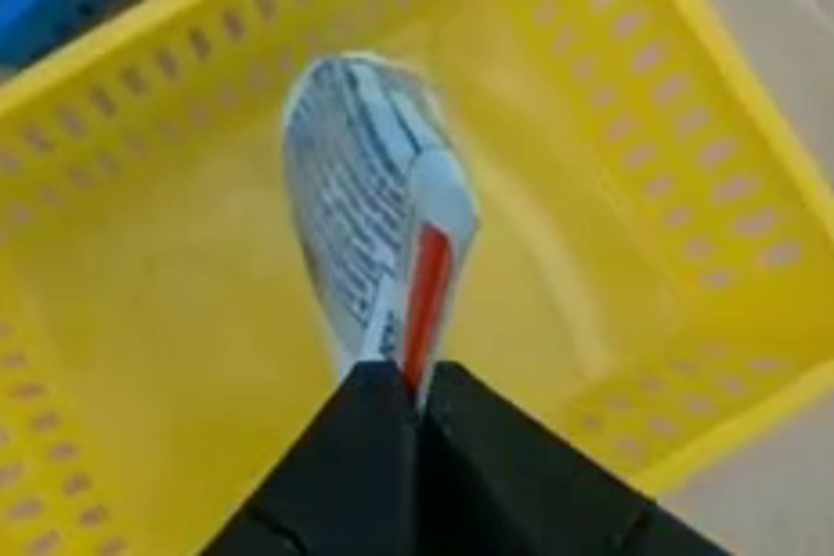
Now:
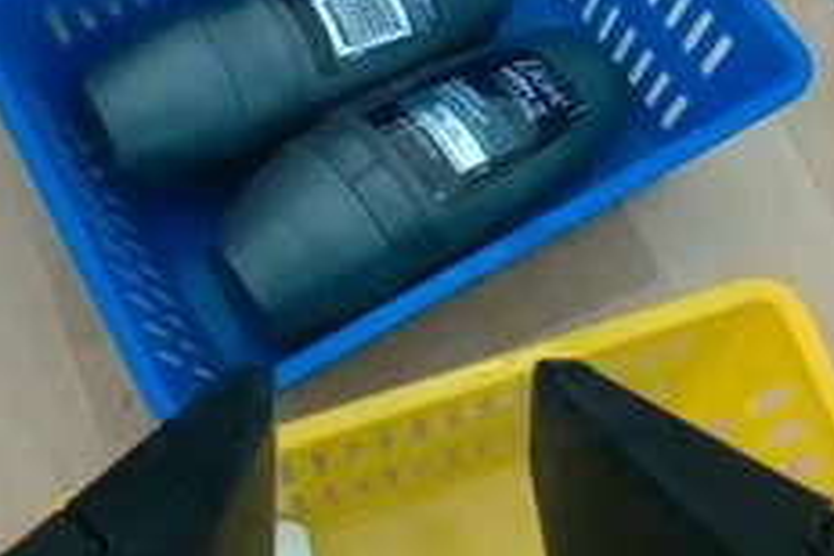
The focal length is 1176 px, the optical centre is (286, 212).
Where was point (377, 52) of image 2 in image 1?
out of view
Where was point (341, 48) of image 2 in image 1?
out of view
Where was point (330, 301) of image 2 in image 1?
out of view
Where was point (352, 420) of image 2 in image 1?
[100, 39]
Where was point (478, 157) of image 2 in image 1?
out of view
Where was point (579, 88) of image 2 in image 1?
out of view
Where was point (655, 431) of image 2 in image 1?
on the gripper
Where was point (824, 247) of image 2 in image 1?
out of view
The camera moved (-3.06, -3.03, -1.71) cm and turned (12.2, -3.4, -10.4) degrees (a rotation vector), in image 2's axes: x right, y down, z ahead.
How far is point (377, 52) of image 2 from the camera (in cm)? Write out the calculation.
In image 1: out of view, so can't triangulate
Depth by eye ~ 27.6 cm
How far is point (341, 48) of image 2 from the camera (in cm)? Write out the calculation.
In image 1: out of view, so can't triangulate
Depth by eye ~ 27.3 cm
